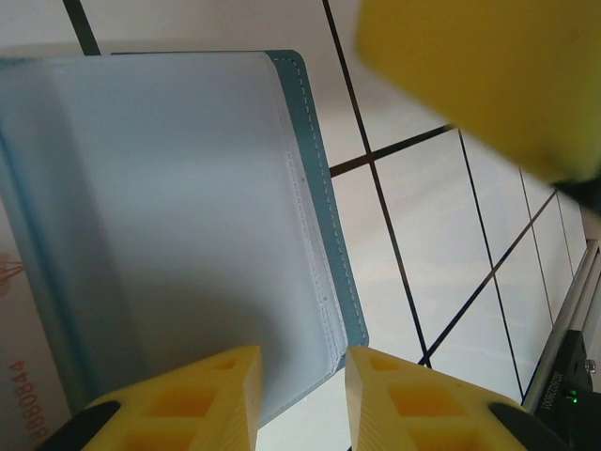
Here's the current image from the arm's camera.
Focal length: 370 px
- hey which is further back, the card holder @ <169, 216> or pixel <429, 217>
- Pixel <429, 217>, it's more distant.
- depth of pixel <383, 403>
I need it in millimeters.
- Its depth is about 64 millimeters.
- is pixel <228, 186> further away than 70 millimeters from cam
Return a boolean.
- true
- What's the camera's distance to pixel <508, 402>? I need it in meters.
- 0.064 meters or so.
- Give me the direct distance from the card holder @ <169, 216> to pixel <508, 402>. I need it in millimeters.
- approx 77 millimeters
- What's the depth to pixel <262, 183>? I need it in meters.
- Roughly 0.104 meters from the viewpoint.
